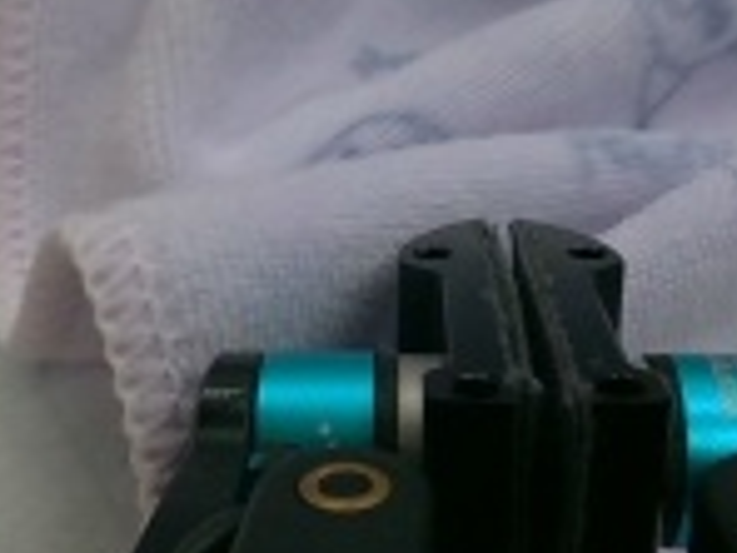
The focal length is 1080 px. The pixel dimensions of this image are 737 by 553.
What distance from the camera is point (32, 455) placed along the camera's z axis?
11.6cm

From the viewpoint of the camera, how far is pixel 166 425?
9.1cm

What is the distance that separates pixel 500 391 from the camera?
0.252 feet

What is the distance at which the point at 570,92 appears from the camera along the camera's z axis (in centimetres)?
13.4

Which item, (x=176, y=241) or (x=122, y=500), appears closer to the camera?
(x=176, y=241)

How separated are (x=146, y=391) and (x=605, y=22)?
0.080 meters

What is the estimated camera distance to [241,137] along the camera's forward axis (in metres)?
0.119

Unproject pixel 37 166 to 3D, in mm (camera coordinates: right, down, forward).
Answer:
(-33, -11, 107)

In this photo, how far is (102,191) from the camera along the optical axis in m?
0.111

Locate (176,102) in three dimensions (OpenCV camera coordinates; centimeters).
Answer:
(-2.0, -1.8, 11.1)

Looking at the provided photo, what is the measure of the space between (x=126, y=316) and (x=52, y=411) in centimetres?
3.3

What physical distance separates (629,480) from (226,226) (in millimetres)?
42

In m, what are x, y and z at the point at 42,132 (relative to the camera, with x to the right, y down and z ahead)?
(-0.032, -0.014, 0.107)

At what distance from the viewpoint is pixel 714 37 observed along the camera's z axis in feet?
0.476

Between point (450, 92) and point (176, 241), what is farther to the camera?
point (450, 92)

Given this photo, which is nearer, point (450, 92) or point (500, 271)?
point (500, 271)

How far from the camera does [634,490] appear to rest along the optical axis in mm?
76

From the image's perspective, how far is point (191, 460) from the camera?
3.17 inches

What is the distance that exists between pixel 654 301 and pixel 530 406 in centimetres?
3.8
